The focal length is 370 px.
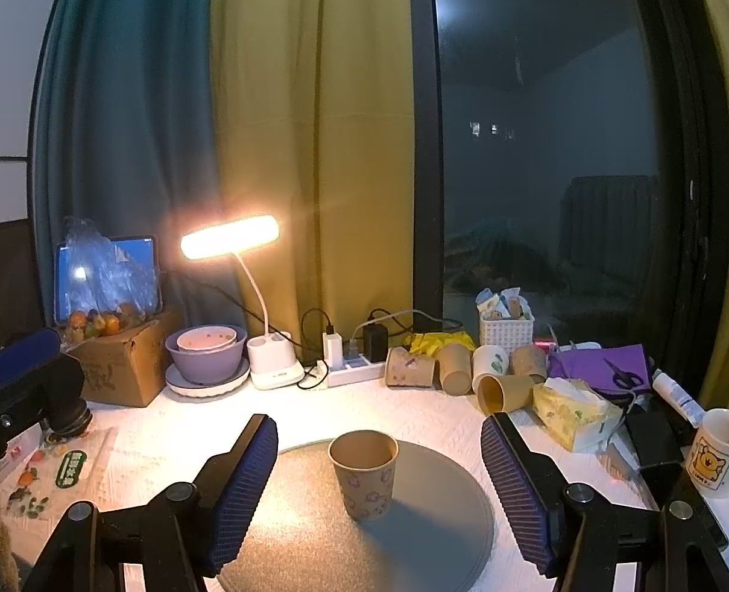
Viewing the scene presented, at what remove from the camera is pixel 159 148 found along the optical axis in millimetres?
648

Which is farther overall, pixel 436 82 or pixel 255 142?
pixel 436 82

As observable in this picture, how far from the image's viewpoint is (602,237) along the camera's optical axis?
0.84 meters

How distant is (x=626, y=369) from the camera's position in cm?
53.9

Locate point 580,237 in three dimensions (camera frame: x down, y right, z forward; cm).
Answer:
(-15.8, 55.2, 83.0)

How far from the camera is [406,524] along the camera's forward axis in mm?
334

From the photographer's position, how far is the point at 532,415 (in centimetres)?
51.8

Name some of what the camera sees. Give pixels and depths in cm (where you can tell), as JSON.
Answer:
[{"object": "lit desk lamp", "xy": [230, 239], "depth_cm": 53.5}, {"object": "cardboard box", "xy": [125, 365], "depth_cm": 53.4}, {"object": "mug", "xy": [728, 459]}, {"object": "tissue pack", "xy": [571, 410], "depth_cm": 42.7}]

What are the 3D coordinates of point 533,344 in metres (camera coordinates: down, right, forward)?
(0.088, 0.314, 0.636)

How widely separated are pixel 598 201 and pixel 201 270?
0.97 metres

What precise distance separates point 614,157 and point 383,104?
0.67m

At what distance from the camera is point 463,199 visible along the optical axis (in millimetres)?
755

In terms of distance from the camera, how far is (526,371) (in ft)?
1.86

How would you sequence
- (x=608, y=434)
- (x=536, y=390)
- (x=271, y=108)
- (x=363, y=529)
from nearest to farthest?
(x=363, y=529) → (x=608, y=434) → (x=536, y=390) → (x=271, y=108)

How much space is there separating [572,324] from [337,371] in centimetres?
65.1

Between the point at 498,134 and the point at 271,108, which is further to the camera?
the point at 498,134

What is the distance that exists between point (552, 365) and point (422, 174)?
0.45 m

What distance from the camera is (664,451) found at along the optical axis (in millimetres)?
340
